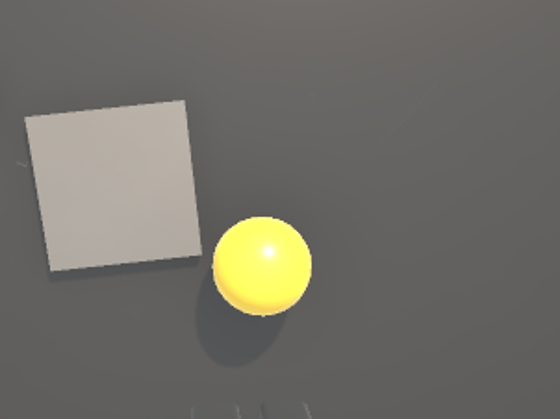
Input: Compute the depth difference, point 505,345 minus the ball seen at 262,266. In inches, please. Format: JSON
Output: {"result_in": 2.4}
Input: What depth does the camera see the tile seen at 115,184 at? In inches, please. Format: JSON
Output: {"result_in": 10.3}
Input: Tell me the distance from the camera to point 408,114. In inches, please. Format: JSON
Output: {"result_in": 11.0}
Input: how far is the ball seen at 262,266 from the tile seen at 115,184 in real life
In inches, please. Format: JSON
Output: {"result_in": 2.8}
Input: How far away from the viewer does point 407,160 sit? In inches, please. Format: JSON
Output: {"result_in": 11.1}
